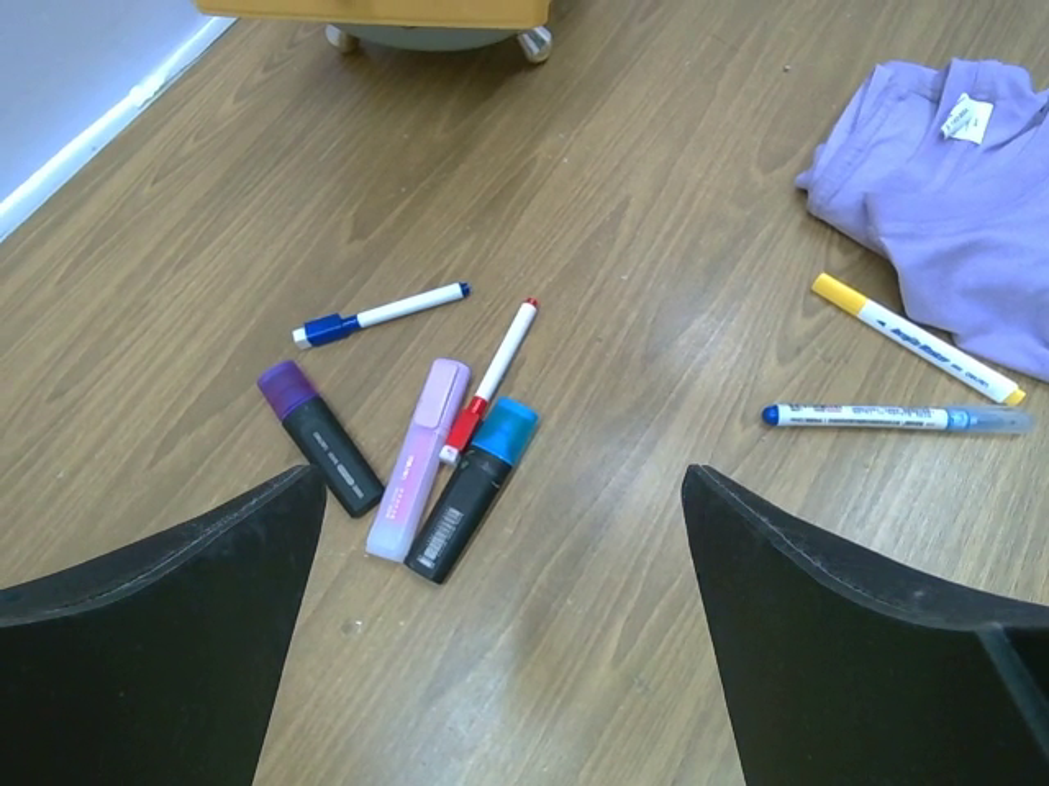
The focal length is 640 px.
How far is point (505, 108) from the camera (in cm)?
46.6
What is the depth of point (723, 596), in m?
0.122
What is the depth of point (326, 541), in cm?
35.8
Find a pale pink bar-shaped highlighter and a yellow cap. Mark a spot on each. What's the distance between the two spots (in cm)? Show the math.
Pale pink bar-shaped highlighter: at (418, 459), depth: about 35.5 cm
Yellow cap: at (840, 293), depth: about 37.0 cm
Difference in the image plane: about 25.9 cm
Depth difference = 37.0 - 35.5 = 1.5 cm
Distance = sqrt(difference in the image plane^2 + depth difference^2) = sqrt(25.9^2 + 1.5^2) = 25.9 cm
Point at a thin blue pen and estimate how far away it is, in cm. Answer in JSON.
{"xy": [894, 418], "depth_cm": 33.8}
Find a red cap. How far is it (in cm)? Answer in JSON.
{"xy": [466, 426], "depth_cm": 36.0}
